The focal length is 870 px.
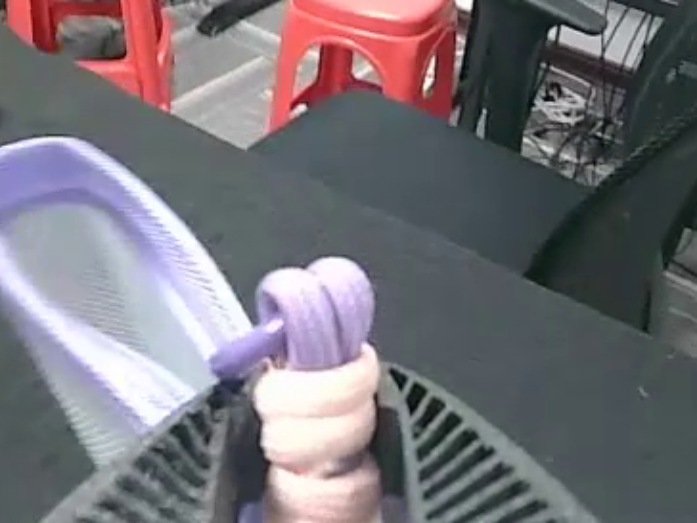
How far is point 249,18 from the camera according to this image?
2.347 meters

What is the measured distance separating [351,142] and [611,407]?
27.79 inches

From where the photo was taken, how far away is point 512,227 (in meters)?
0.971

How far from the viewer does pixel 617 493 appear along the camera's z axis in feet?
1.284

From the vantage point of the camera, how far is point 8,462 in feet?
1.268

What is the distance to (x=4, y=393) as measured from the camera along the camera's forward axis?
41.3cm

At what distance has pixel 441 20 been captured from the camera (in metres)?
1.576

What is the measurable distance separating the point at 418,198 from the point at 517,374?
580mm

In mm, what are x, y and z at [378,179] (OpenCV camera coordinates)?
(35, -98, 1030)

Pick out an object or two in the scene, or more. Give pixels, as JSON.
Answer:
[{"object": "pouch", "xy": [100, 278]}]

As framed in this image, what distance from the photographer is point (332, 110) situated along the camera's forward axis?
1.146 metres

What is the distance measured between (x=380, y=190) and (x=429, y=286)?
54.4 centimetres

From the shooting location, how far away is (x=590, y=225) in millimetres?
730

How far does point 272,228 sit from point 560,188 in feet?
1.980

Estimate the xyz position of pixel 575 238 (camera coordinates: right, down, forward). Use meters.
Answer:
(0.198, -0.020, 0.751)
